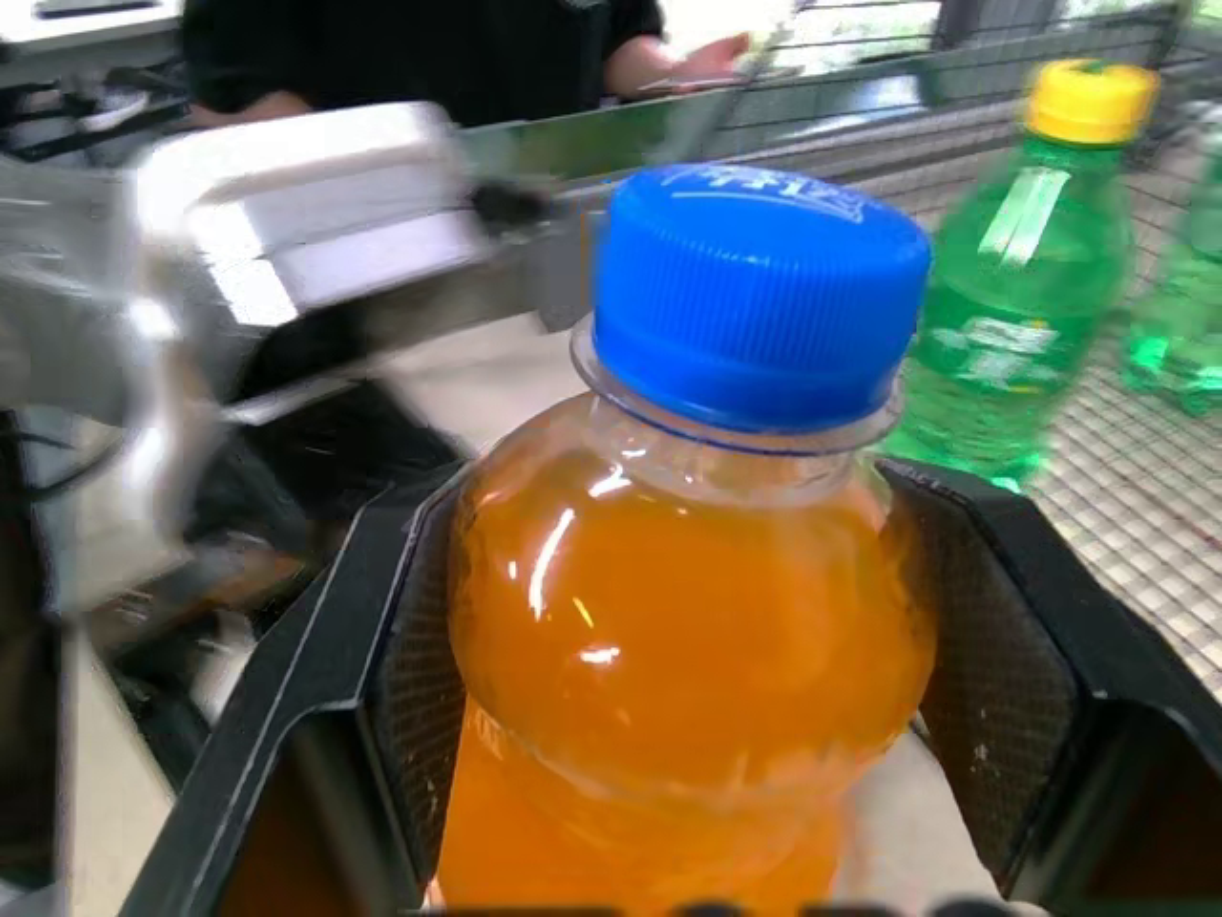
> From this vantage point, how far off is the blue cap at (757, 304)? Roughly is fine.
Measured from the camera, the blue cap at (757, 304) is 6 centimeters away.
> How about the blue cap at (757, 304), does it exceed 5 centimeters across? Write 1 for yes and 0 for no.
0
